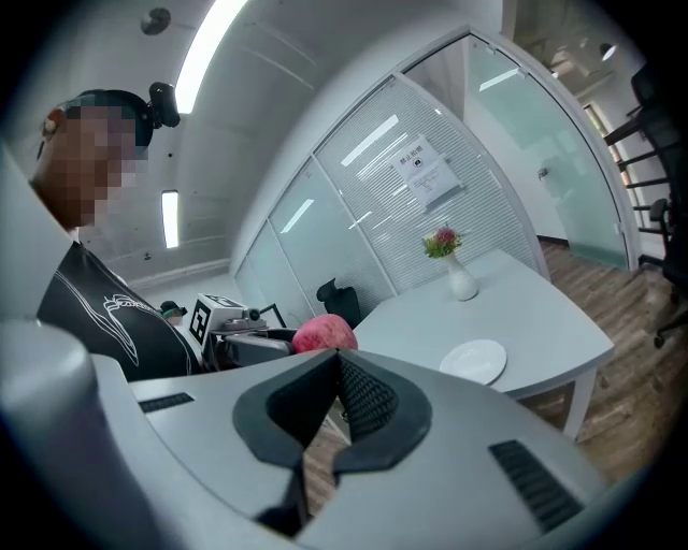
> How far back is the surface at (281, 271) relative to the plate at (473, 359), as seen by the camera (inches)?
77.1
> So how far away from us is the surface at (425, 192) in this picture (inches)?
41.0
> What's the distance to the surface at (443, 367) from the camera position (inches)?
12.6
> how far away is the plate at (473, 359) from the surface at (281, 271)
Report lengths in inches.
90.5
